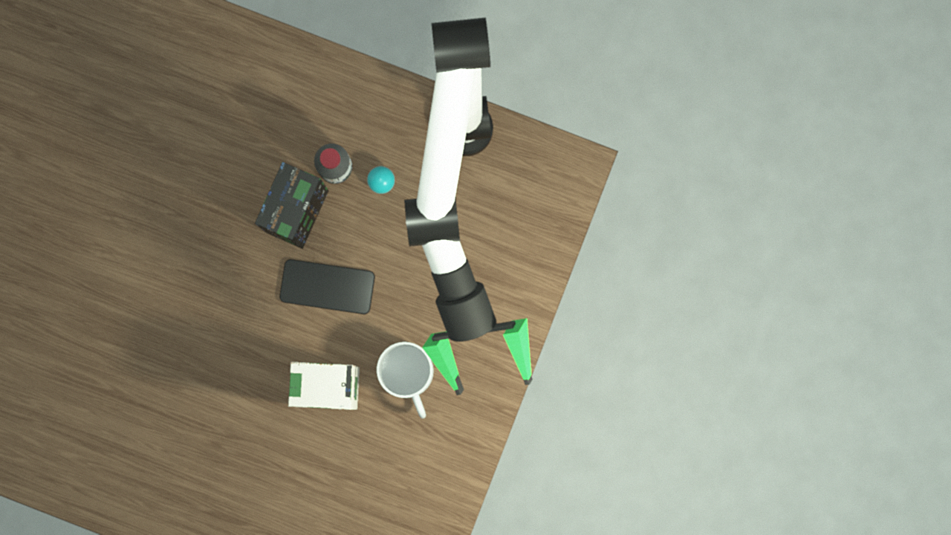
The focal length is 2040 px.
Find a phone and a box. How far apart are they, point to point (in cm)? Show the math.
Phone: at (327, 286), depth ≈ 318.4 cm
Box: at (323, 386), depth ≈ 300.9 cm
Difference across the image ≈ 14.5 cm
Depth difference = 318.4 - 300.9 = 17.5 cm
Distance = sqrt(difference across the image^2 + depth difference^2) = sqrt(14.5^2 + 17.5^2) = 22.7 cm
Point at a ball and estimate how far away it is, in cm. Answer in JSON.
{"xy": [380, 180], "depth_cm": 316.0}
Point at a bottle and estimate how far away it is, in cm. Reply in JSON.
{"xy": [333, 163], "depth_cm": 309.2}
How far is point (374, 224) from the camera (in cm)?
319.9
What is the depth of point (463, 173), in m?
3.20
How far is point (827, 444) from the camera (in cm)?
394.0
